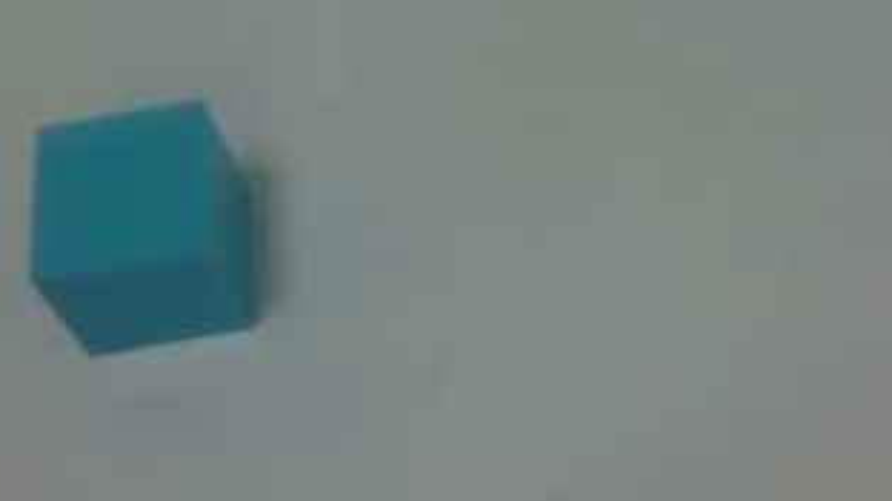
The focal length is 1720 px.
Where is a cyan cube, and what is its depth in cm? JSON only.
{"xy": [141, 224], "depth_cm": 39.0}
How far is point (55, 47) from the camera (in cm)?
48.2
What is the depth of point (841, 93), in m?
0.429
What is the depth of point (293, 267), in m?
0.426
